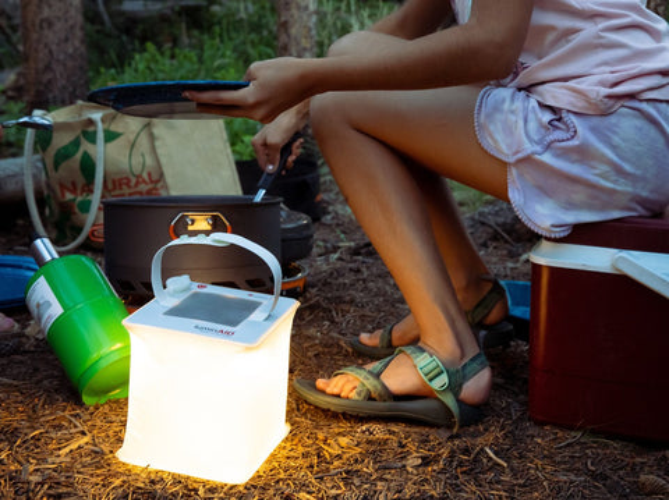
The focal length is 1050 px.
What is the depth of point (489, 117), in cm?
122.7
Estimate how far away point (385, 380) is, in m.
1.295
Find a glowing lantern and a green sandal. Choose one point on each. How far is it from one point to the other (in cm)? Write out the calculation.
Glowing lantern: at (209, 373), depth ≈ 111.6 cm
Green sandal: at (404, 405), depth ≈ 126.6 cm
Difference in the image plane ≈ 22.5 cm
Depth difference = 126.6 - 111.6 = 15.0 cm
Straight-line distance = √(difference in the image plane² + depth difference²) = √(22.5² + 15.0²) = 27.0 cm
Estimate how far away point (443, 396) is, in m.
1.270
